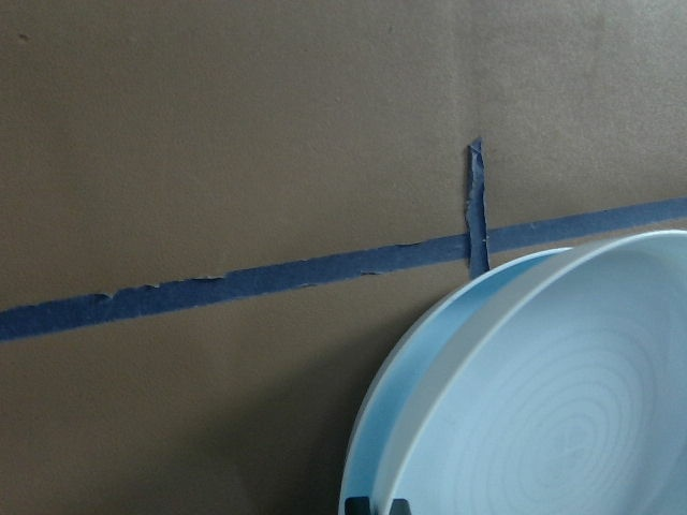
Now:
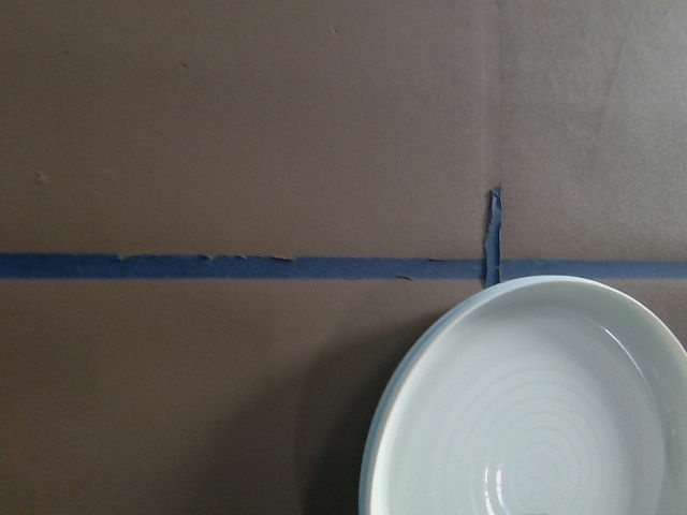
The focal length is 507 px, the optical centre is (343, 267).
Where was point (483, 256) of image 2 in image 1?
[465, 230]
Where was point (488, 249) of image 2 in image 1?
[471, 220]
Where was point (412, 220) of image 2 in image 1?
[372, 200]
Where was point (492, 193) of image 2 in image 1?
[470, 149]
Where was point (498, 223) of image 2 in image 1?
[481, 186]
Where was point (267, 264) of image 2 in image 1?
[190, 288]
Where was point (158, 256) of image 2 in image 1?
[38, 305]
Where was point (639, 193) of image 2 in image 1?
[648, 121]
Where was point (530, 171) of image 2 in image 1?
[516, 112]
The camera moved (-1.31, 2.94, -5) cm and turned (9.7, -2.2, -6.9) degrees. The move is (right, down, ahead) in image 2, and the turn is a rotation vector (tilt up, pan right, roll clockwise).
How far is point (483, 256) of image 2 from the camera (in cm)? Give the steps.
Match in image 1: (465, 230)
Lens distortion: small
Without the rotation = (465, 230) rotated by (-9.7, 2.2, 6.9) degrees = (485, 332)
Shift in y = 332 - 256 = 76 px
Pixels from centre = 332 - 267 = 65 px
Depth = (focal length * move down - pixels from centre * move ahead) / shift = (507 * 2.94 - 65 * (-5)) / 76 = (1490.58 - (-325)) / 76 = 1815.58 / 76 = 23.9 cm
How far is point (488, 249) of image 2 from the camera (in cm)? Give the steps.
Match in image 1: (471, 220)
Lens distortion: small
Without the rotation = (471, 220) rotated by (-9.7, 2.2, 6.9) degrees = (492, 323)
Shift in y = 323 - 249 = 74 px
Pixels from centre = 323 - 267 = 56 px
Depth = (focal length * move down - pixels from centre * move ahead) / shift = (507 * 2.94 - 56 * (-5)) / 74 = (1490.58 - (-280)) / 74 = 1770.58 / 74 = 23.9 cm
